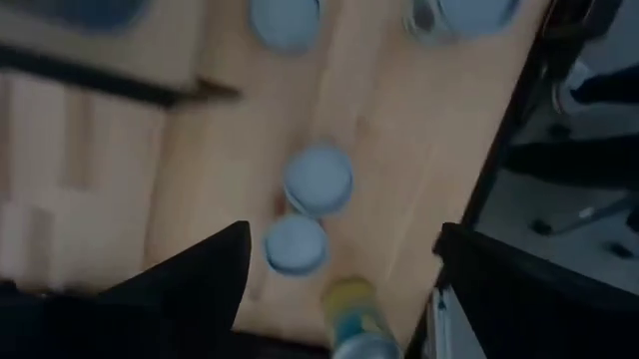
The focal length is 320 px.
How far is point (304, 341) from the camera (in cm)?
39.5
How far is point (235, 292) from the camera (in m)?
0.09
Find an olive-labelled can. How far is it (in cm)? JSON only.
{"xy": [360, 334], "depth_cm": 28.5}
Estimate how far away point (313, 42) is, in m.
0.31
